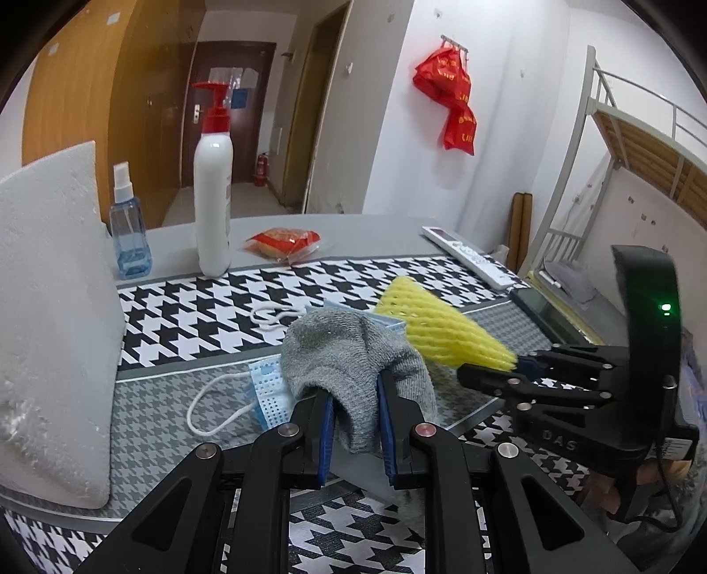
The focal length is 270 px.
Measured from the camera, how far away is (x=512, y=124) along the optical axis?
132.7cm

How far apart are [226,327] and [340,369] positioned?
5.70 inches

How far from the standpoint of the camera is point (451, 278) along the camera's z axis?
1.189 feet

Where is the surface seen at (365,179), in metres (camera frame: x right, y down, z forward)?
(0.051, -0.648, 1.269)

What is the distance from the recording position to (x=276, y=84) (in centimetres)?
250.5

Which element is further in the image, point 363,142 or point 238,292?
point 363,142

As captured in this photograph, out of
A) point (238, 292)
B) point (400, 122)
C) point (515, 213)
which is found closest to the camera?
point (238, 292)

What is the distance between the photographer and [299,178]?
247.9cm

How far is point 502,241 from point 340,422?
8.005 feet

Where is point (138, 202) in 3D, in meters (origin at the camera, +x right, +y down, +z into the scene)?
(-0.231, -0.111, 0.205)

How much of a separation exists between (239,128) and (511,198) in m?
3.212

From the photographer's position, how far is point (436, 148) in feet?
4.144

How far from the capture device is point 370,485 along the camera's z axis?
5.10 inches

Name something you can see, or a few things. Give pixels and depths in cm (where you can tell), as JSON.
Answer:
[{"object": "sleeve", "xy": [433, 327], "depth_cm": 18.8}, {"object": "grey sock", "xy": [353, 358], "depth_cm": 11.1}, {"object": "white pump bottle", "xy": [214, 194], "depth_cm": 20.9}, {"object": "blue spray bottle", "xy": [127, 230], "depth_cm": 20.3}, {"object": "red snack packet", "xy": [282, 243], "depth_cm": 30.1}, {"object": "white foam block", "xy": [48, 309]}]

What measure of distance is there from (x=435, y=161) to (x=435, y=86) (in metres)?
0.451

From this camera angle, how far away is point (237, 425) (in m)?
0.148

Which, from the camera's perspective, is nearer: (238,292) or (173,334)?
(173,334)

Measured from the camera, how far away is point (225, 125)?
7.46 inches
